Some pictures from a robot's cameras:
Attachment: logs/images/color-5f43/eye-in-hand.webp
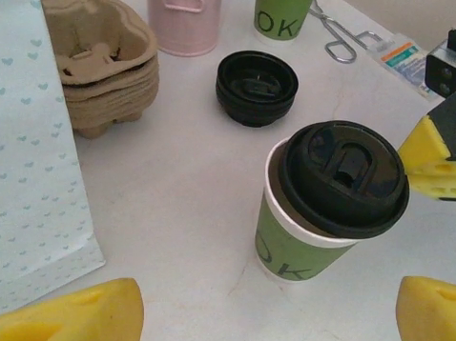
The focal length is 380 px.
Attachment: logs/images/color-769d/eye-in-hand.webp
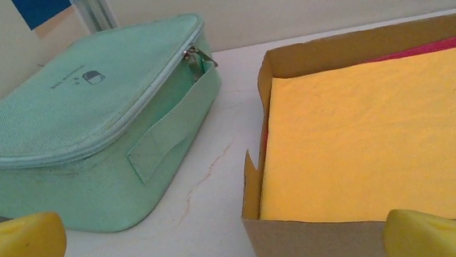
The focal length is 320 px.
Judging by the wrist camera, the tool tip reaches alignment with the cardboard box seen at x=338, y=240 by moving down.
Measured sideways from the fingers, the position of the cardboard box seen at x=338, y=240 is 6.1cm right.
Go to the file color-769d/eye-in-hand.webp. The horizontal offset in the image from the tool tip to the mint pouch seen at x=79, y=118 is 11.6cm left.
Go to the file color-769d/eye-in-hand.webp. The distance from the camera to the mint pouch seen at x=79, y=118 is 26.3cm.
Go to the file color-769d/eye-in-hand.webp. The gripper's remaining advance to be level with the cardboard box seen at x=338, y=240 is 4.9cm.
